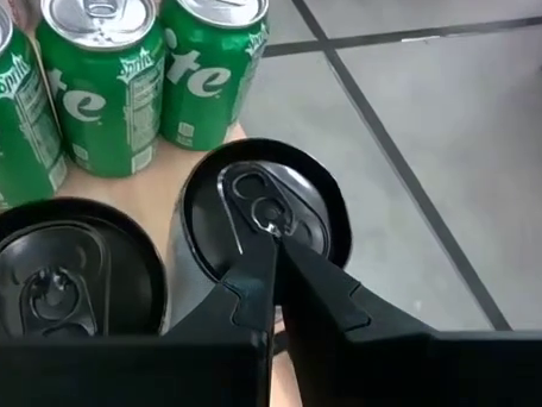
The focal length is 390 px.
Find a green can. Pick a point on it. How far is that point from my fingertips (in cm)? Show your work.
Where the fingertips would meet: pixel (284, 254), depth ≈ 10.9 cm
Green can: pixel (100, 31), depth ≈ 17.5 cm
Forward = object depth − fingertip depth = 17.5 − 10.9 = 6.6 cm
Right of the fingertips ≈ -7.7 cm
Down from the fingertips ≈ -9.0 cm
Distance = √(forward² + right² + down²) = √(6.6² + (-7.7)² + (-9.0)²) = 13.6 cm
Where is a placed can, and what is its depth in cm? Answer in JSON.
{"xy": [50, 239], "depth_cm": 10.6}
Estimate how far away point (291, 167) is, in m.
0.128
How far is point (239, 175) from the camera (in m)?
0.120
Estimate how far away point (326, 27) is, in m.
1.949
